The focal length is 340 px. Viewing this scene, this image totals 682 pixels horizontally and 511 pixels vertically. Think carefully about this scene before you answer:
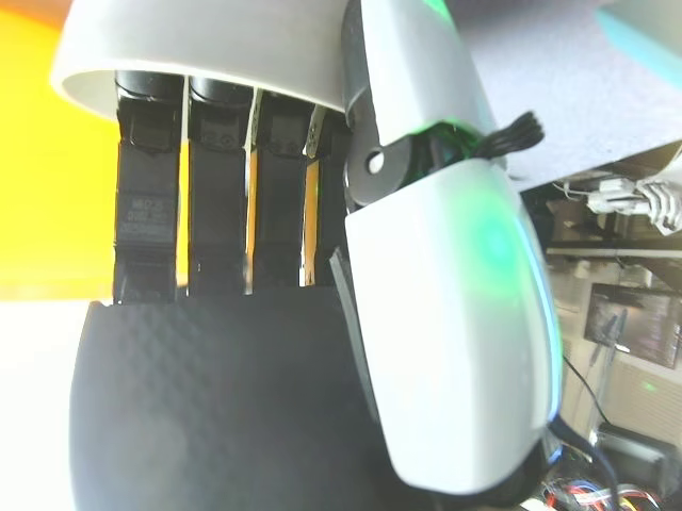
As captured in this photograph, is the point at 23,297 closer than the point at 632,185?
Yes

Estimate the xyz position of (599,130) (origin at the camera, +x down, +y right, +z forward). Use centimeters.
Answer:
(-10.0, 17.8, 22.6)

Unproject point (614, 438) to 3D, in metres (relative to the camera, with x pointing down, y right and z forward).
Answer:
(0.236, 0.391, 0.466)

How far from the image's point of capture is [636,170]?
2.549ft

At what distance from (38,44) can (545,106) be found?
27.6cm

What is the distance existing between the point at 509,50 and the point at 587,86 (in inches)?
2.24

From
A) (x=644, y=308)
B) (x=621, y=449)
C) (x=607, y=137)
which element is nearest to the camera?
(x=607, y=137)

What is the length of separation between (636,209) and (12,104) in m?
1.23

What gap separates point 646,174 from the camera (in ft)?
2.56

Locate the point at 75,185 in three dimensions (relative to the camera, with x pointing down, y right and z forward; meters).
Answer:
(-0.045, -0.134, 0.165)

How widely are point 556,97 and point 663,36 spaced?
0.09m

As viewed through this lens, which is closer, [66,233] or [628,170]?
[66,233]

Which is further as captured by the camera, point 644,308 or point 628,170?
point 644,308

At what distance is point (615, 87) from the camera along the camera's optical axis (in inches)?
6.71

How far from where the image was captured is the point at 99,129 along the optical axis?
0.575 ft

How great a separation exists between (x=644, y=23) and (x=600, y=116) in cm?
11.3

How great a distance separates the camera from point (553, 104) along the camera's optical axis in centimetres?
19.9

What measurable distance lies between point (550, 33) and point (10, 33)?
241 millimetres

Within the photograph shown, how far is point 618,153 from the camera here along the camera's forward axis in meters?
0.27

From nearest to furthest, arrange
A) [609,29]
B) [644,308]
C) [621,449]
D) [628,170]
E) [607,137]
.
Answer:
[609,29]
[607,137]
[621,449]
[628,170]
[644,308]

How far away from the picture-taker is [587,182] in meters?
0.88

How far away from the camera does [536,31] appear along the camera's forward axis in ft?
0.45

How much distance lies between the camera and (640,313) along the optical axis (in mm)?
1914
